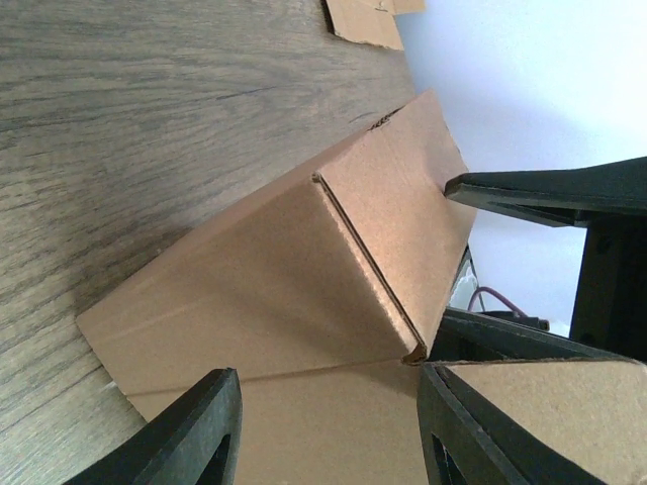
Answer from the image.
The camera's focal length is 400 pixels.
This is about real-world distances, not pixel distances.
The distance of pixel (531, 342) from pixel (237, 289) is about 9 cm.
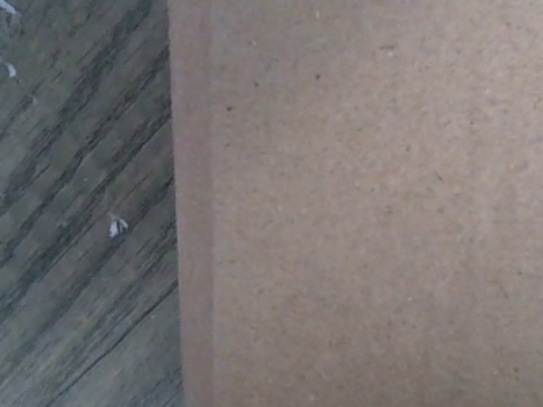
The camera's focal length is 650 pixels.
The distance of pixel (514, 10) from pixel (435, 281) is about 3 cm.
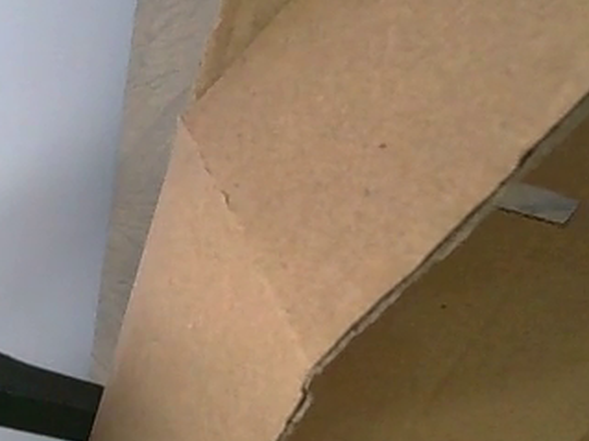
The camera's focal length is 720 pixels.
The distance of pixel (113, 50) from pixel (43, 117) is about 9 cm.
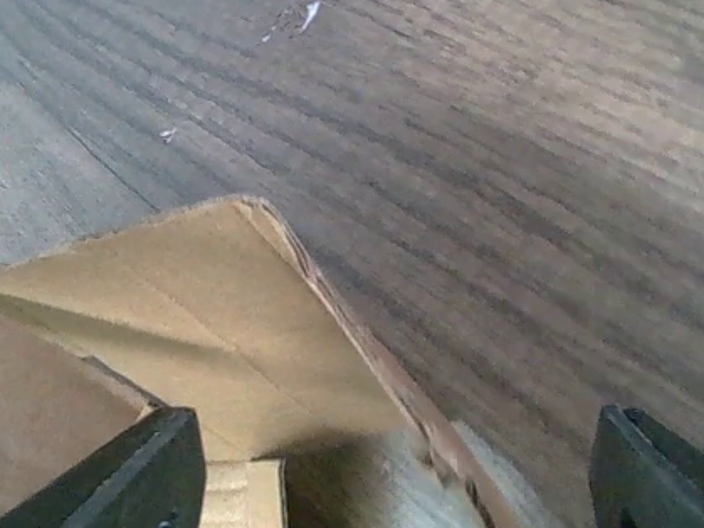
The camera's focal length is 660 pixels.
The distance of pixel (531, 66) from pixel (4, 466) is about 15 cm.
